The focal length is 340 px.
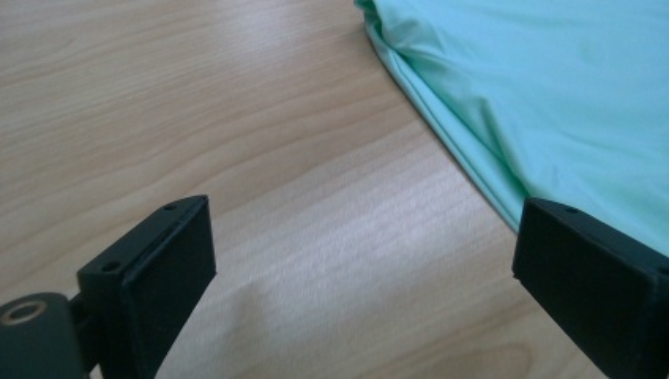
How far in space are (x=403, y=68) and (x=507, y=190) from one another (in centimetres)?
8.1

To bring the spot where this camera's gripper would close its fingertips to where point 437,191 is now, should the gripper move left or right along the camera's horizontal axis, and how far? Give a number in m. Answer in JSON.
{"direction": "right", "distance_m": 0.035}

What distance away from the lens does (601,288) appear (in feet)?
0.21

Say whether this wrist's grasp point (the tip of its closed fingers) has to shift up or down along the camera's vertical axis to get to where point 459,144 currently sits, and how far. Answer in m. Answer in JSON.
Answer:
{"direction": "up", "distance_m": 0.028}

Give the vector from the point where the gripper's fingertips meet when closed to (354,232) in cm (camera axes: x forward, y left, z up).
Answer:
(2.3, 0.2, -1.0)

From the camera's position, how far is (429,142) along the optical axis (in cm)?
16.0

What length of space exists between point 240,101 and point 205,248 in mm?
102

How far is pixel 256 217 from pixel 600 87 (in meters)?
0.19

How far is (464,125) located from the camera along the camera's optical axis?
165 mm

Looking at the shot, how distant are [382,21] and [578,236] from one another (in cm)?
14.5

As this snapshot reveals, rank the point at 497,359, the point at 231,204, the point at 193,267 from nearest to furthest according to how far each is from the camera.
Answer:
1. the point at 193,267
2. the point at 497,359
3. the point at 231,204

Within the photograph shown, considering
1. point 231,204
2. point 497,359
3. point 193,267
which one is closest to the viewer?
point 193,267

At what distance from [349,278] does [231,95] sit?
10.7 cm

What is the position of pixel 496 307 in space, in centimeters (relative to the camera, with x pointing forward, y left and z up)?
(12.4, -5.9, -4.3)

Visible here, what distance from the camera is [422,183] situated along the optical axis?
14.9 centimetres

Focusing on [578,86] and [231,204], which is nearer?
[231,204]

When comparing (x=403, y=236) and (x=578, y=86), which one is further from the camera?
(x=578, y=86)

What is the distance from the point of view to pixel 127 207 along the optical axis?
13.9 centimetres

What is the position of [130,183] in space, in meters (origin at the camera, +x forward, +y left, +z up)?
(0.144, 0.086, 0.002)

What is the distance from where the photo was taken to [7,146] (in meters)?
0.15

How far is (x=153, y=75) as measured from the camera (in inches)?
6.94

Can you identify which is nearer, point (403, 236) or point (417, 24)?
point (403, 236)

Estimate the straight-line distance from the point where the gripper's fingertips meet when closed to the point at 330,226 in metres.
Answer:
0.03

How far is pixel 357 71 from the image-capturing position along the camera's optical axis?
182 millimetres

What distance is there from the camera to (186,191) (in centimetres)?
14.3

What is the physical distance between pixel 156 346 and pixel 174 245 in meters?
0.02

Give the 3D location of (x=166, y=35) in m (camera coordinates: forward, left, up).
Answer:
(0.192, 0.095, 0.087)
